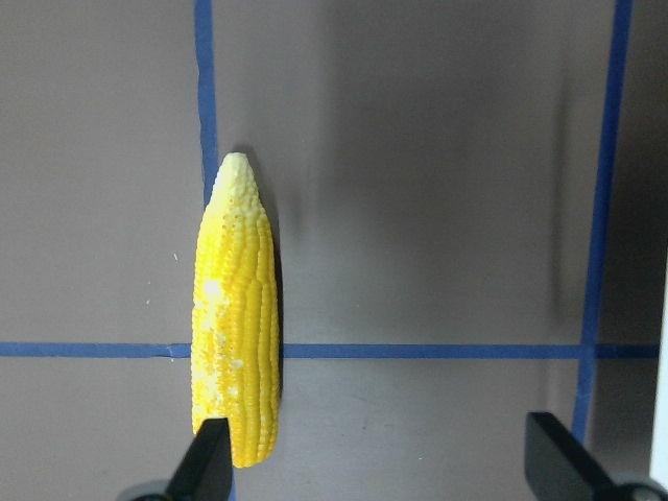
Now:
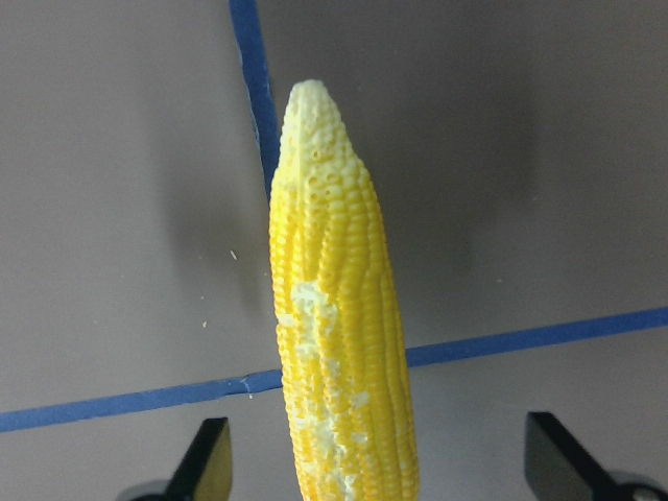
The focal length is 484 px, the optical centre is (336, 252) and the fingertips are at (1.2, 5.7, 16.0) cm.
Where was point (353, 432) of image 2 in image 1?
[229, 386]
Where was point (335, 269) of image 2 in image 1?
[231, 275]
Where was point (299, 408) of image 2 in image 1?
[197, 365]
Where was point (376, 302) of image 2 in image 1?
[256, 300]
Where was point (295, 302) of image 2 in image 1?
[204, 293]
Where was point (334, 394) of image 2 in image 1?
[219, 358]
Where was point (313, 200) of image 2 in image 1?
[223, 229]
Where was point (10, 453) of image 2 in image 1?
out of view
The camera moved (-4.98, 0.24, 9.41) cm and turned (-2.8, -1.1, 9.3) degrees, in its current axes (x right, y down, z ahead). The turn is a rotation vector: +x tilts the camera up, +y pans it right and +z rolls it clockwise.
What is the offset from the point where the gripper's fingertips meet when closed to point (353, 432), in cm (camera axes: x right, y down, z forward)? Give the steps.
In image 1: (229, 386)
Lens distortion: small
With the camera's turn undone = (229, 386) rotated by (2.8, 1.1, -9.3) degrees = (261, 375)
Shift in x = 261 - 353 = -92 px
Pixels from centre = 261 - 336 = -75 px
Depth = (focal length * move right - pixels from centre * move ahead) / shift = (484 * (-4.98) - (-75) * 9.41) / (-92) = (-2410.32 - (-705.75)) / (-92) = -1704.57 / (-92) = 18.5 cm
Right of the camera = (x - centre x) * depth / focal length = (353 - 336) * 18.5 / 484 = 0.6 cm
Down from the camera = (y - centre y) * depth / focal length = (432 - 252) * 18.5 / 484 = 6.9 cm
From the fingertips = (right, down, depth) - fingertips = (0.6, 6.9, 18.5) - (1.2, 5.7, 16.0) = (-0.6, 1.2, 2.5) cm
Would closing now pinch that exact spot? no
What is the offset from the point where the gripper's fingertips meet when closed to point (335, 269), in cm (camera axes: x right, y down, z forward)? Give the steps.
In image 1: (231, 275)
Lens distortion: small
With the camera's turn undone = (231, 275) rotated by (2.8, 1.1, -9.3) degrees = (244, 267)
Shift in x = 244 - 335 = -91 px
Pixels from centre = 244 - 336 = -92 px
Depth = (focal length * move right - pixels from centre * move ahead) / shift = (484 * (-4.98) - (-92) * 9.41) / (-91) = (-2410.32 - (-865.72)) / (-91) = -1544.6 / (-91) = 17.0 cm
Right of the camera = (x - centre x) * depth / focal length = (335 - 336) * 17.0 / 484 = 0.0 cm
Down from the camera = (y - centre y) * depth / focal length = (269 - 252) * 17.0 / 484 = 0.6 cm
From the fingertips = (right, down, depth) - fingertips = (0.0, 0.6, 17.0) - (1.2, 5.7, 16.0) = (-1.2, -5.1, 1.0) cm
Would closing now pinch that exact spot? no
